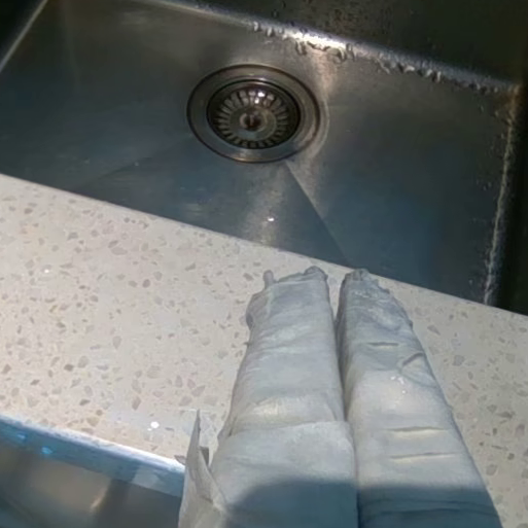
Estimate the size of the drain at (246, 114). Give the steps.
Real size ≈ 11.7 cm
Edges: (188, 114), (317, 114)
Size in the image = 317 − 188 = 129 px
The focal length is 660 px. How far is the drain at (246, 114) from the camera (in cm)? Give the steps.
Distance from the camera = focal length × real size ÷ size in the image = 660 × 11.7 ÷ 129 = 59.9 cm
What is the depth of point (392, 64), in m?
0.634
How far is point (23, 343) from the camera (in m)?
0.246
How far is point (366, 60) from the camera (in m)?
0.636
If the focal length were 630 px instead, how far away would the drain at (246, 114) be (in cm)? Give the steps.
Distance from the camera = focal length × real size ÷ size in the image = 630 × 11.7 ÷ 129 = 57.1 cm
